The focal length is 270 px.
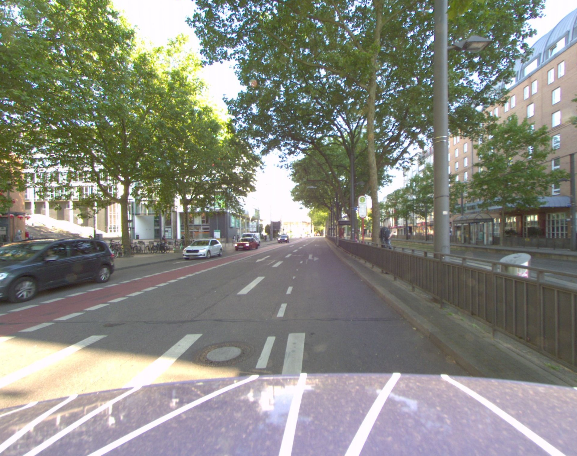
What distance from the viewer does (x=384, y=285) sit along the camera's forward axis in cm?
764

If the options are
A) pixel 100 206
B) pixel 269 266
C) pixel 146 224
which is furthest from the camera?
pixel 146 224

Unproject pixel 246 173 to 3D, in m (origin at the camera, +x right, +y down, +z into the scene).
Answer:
(-4.96, -6.38, 33.31)

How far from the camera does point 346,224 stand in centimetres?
2681

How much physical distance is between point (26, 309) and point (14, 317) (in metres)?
0.83

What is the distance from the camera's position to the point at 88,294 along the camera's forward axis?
8857 mm

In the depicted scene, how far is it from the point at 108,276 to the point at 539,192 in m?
30.1

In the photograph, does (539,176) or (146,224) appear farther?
(146,224)

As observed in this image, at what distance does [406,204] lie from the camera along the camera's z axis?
45.7 m

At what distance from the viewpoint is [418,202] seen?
1728 inches

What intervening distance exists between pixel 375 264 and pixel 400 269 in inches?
117

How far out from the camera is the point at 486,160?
24.7m

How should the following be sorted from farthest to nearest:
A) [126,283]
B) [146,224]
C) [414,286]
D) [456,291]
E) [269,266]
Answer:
1. [146,224]
2. [269,266]
3. [126,283]
4. [414,286]
5. [456,291]

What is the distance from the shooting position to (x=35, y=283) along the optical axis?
7.80 meters

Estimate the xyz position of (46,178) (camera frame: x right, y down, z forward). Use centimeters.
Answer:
(-1960, -398, 2367)

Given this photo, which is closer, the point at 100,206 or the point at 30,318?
the point at 30,318

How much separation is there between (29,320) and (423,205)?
47206 mm

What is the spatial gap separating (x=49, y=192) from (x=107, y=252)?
19246 millimetres

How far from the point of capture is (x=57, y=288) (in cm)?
839

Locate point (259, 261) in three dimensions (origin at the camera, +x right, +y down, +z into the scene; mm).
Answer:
(-1794, 2176, 17791)

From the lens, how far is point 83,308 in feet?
23.5

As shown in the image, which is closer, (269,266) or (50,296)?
(50,296)

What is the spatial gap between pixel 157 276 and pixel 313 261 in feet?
26.8
